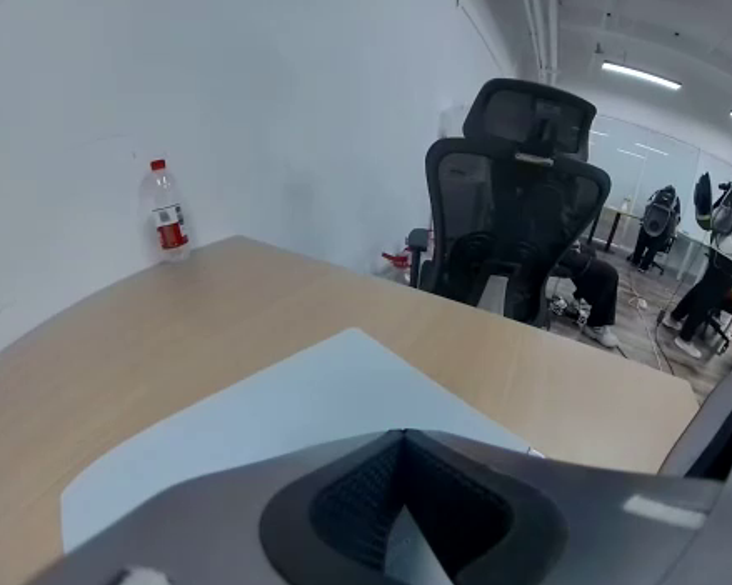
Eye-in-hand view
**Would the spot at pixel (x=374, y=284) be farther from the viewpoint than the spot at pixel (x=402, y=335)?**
yes

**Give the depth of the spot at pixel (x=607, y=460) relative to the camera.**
It's 129 mm away.

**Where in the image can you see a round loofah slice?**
There isn't a round loofah slice in this view.

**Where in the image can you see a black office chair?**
(x=521, y=204)

